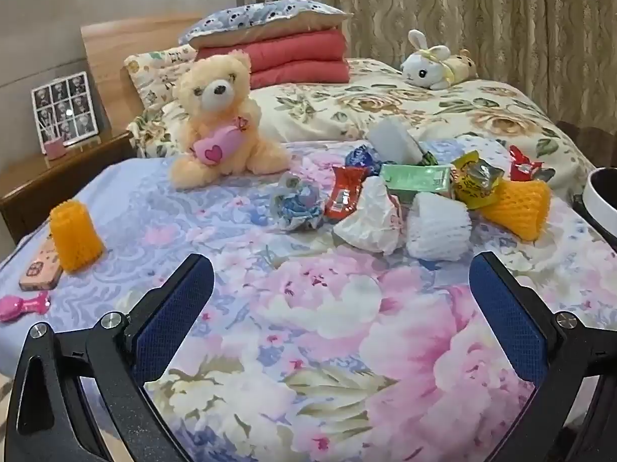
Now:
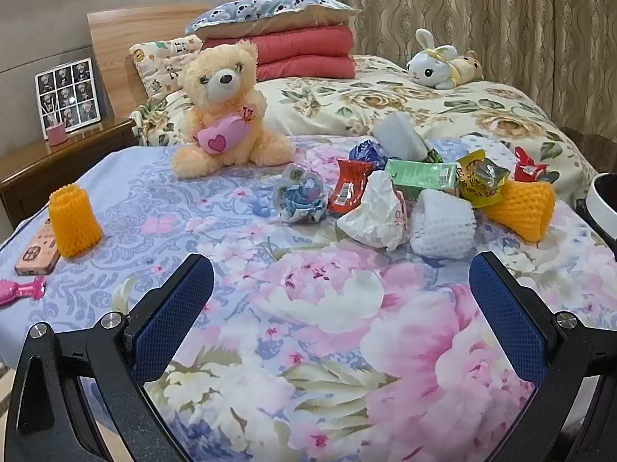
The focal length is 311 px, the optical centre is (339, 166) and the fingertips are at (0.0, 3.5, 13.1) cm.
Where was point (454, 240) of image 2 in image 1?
[450, 243]
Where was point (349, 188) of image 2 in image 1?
[345, 194]
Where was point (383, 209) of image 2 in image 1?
[378, 214]
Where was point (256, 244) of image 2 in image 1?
[255, 252]
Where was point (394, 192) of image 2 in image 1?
[389, 197]
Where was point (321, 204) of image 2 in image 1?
[317, 212]
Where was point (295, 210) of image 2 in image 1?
[292, 218]
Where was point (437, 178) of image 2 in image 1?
[432, 181]
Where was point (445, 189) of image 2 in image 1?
[440, 191]
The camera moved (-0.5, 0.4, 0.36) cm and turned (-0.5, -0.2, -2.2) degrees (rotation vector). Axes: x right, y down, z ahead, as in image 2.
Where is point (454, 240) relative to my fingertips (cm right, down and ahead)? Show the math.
Same point in image 1: (450, 243)
Lens distortion: small
Without the rotation = (450, 243) rotated by (0.5, 0.2, 2.2) degrees = (448, 244)
Shift in x = 448 - 454 = -6 px, too small to triangulate
Estimated depth ≈ 26.3 cm
Right of the camera ≈ 10.5 cm
Down from the camera ≈ 6.8 cm
Offset = (right, down, depth) - fingertips = (10.5, 6.8, 26.3) - (0.0, 3.5, 13.1) = (10.5, 3.3, 13.2) cm
Between the fingers? no
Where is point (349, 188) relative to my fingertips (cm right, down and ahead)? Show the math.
Same point in image 1: (345, 194)
Lens distortion: small
Without the rotation = (345, 194) rotated by (0.5, 0.2, 2.2) degrees = (345, 191)
Shift in x = 345 - 349 = -4 px, too small to triangulate
Estimated depth ≈ 36.0 cm
Right of the camera ≈ 1.3 cm
Down from the camera ≈ 2.6 cm
Offset = (right, down, depth) - fingertips = (1.3, 2.6, 36.0) - (0.0, 3.5, 13.1) = (1.3, -0.9, 22.9) cm
Between the fingers? no
